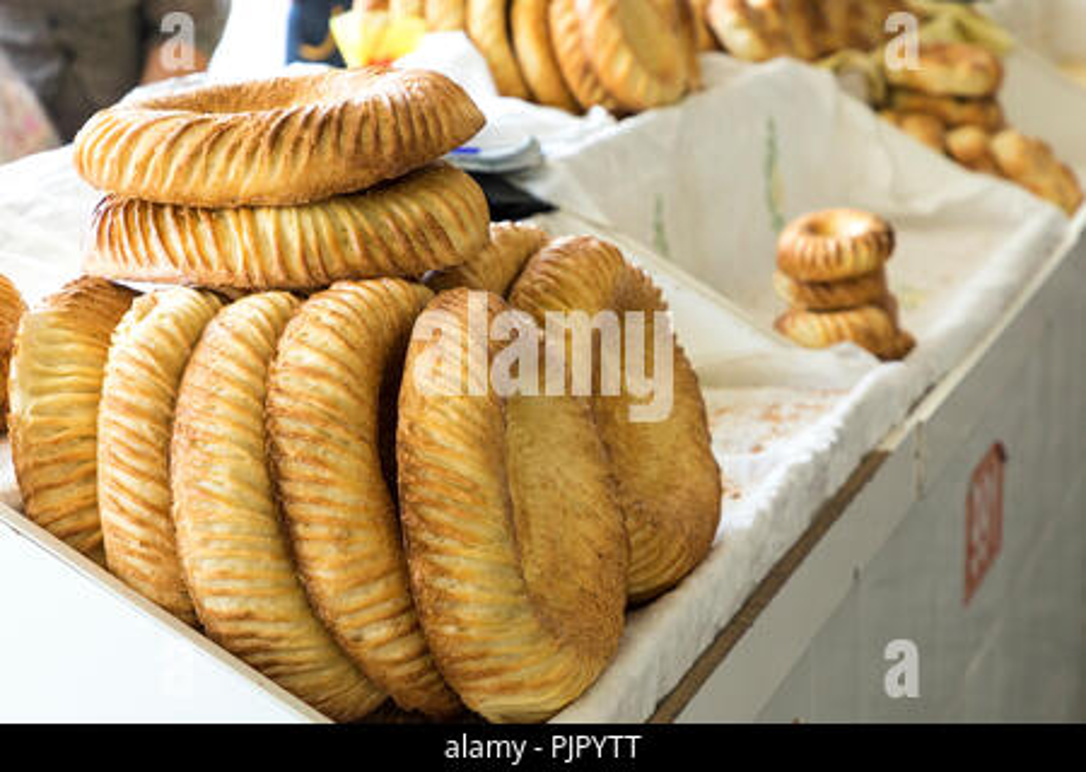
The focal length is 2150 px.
Can you measure the red label on box at pixel (983, 517) to the bread crust at pixel (353, 478), in m? Return JSON. Answer: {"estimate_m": 1.00}
Which one's longer overall, the red label on box at pixel (983, 517) or the bread crust at pixel (353, 478)? Return JSON. Answer: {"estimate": "bread crust"}
Tell me how far into the scene the bread crust at pixel (353, 478) sits, measured from the camera. Give it in m. Return JSON. Answer: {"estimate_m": 1.16}
